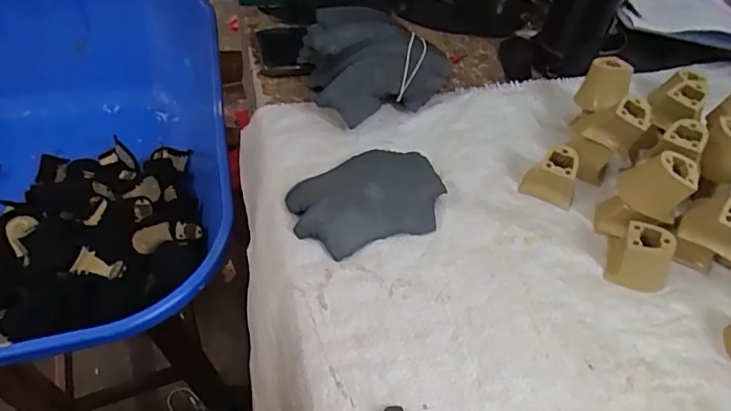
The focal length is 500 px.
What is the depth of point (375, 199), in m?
0.40
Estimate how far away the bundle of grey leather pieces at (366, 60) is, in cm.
48.3
